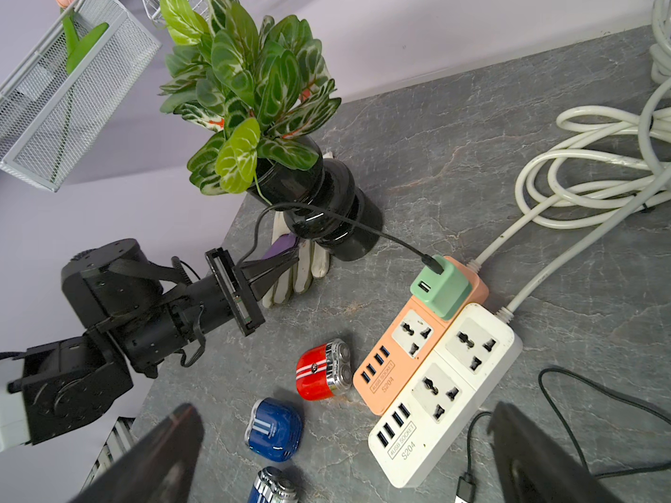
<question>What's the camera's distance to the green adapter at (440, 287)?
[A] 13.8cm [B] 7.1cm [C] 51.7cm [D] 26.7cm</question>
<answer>D</answer>
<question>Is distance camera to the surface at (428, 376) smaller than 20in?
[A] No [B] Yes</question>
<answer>B</answer>
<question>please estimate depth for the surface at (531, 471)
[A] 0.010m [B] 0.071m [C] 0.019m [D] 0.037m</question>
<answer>B</answer>
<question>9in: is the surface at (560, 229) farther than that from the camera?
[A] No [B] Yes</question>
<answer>B</answer>
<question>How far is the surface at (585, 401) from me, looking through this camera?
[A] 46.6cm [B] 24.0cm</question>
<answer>B</answer>
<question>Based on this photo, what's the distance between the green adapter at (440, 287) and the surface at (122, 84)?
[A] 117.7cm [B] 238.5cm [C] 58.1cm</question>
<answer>C</answer>
